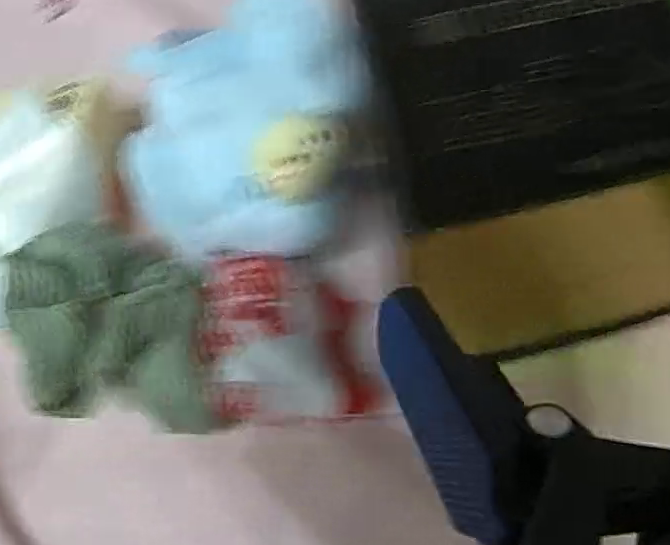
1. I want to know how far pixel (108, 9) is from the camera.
Around 0.376 meters.
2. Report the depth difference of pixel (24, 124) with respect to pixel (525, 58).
Around 0.074 meters.
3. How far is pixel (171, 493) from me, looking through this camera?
Around 0.212 meters.
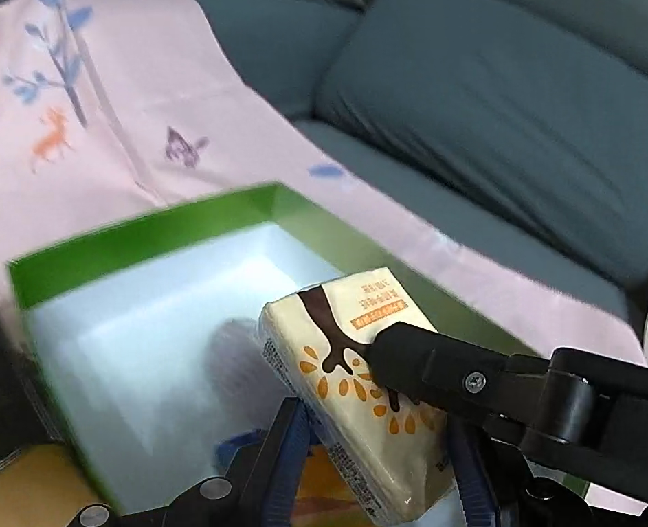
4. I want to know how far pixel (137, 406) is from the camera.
Around 0.214 meters.
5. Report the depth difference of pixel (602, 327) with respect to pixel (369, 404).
Around 0.242 meters.
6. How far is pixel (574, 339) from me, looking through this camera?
Around 0.348 meters.
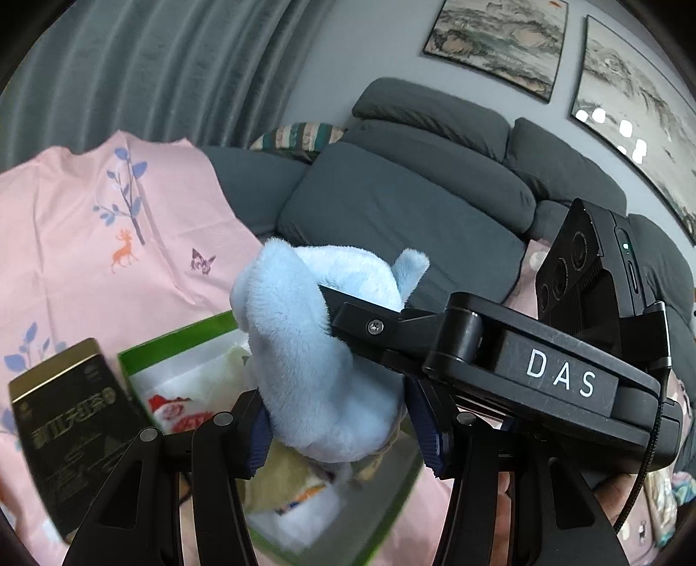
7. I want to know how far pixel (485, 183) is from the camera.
Around 0.691 meters.
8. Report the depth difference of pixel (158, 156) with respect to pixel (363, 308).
Around 0.345 meters.
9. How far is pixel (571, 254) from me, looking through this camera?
Around 0.102 meters.
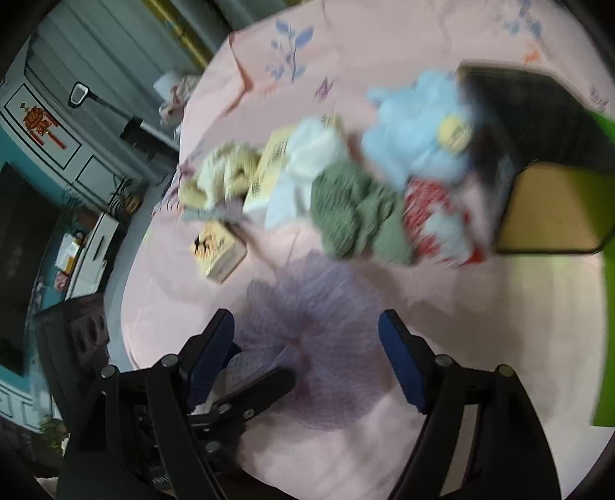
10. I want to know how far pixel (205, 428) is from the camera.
Around 0.084 meters.
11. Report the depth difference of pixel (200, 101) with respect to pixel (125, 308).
Around 0.208 meters.
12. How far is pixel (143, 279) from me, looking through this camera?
Around 0.333 meters.
